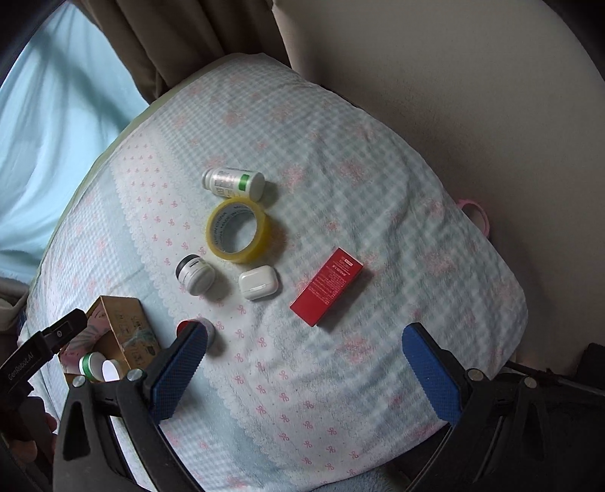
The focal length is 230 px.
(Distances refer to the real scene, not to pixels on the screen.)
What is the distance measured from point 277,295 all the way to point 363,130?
0.33 metres

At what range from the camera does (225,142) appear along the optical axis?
400 mm

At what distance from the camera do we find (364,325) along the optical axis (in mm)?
307

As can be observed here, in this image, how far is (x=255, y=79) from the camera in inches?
17.01

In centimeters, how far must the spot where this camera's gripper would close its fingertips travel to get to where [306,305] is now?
16.7

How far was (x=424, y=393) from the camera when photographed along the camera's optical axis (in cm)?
27.2

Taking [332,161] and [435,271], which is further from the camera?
[332,161]

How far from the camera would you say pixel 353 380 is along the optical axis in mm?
294

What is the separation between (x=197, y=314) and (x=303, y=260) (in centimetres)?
20.2

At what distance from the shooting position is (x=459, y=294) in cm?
29.4

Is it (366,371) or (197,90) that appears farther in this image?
(197,90)

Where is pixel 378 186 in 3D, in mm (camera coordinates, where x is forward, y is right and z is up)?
(342, 119, 116)

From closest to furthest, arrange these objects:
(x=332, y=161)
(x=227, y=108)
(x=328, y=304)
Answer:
(x=328, y=304) → (x=332, y=161) → (x=227, y=108)

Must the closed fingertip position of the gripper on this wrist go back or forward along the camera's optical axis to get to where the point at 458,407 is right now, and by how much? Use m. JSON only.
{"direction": "back", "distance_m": 0.074}

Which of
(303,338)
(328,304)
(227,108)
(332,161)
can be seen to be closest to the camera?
(328,304)

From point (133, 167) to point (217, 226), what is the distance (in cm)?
35.0

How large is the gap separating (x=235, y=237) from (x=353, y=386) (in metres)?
0.29

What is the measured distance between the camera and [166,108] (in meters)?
0.45

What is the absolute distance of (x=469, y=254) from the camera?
0.30 metres

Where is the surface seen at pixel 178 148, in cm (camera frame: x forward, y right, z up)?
(41.8, -27.6, 24.6)

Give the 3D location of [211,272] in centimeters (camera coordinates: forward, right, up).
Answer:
(33.8, -14.2, -2.0)

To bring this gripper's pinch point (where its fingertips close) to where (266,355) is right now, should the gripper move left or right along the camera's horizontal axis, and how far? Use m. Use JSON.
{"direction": "left", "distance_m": 0.056}

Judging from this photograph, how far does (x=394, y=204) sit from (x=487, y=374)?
0.33m

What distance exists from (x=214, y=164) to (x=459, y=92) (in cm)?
49.4

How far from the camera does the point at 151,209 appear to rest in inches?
15.73

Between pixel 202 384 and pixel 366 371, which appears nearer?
pixel 366 371

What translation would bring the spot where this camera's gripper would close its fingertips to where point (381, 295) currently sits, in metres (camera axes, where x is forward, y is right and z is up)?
(0.182, 0.109, -0.014)
